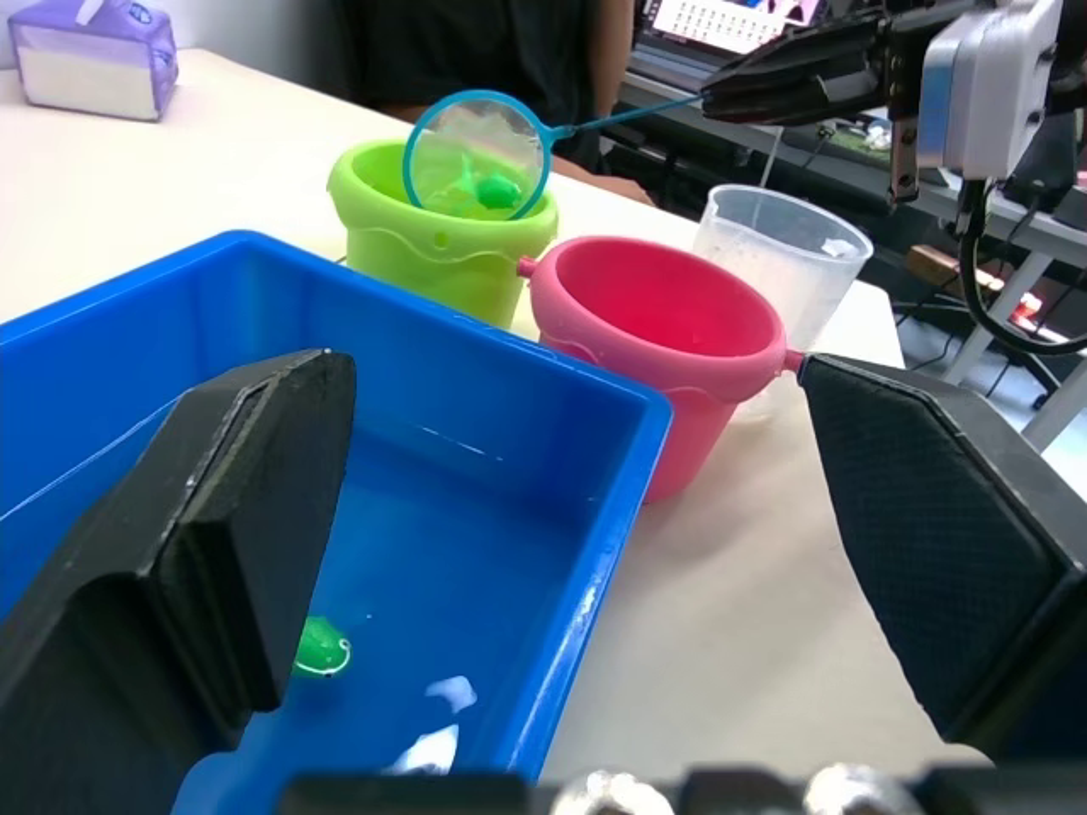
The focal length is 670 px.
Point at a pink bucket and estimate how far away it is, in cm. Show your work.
Position in the image: (642, 309)
Endpoints: (599, 237), (724, 426)
Apparent size = sqrt((724 - 599)^2 + (426 - 237)^2) = 227 px
Real size: about 10.5 cm
Distance = focal length * real size / apparent size = 670 * 10.5 / 227 = 31.0 cm
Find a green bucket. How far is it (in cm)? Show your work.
Position in the image: (459, 262)
Endpoints: (328, 187), (519, 258)
Apparent size = sqrt((519 - 328)^2 + (258 - 187)^2) = 204 px
Real size: about 8.9 cm
Distance = focal length * real size / apparent size = 670 * 8.9 / 204 = 29.2 cm
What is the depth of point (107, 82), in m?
0.564
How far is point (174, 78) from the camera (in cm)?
63.1
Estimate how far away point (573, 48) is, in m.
0.988
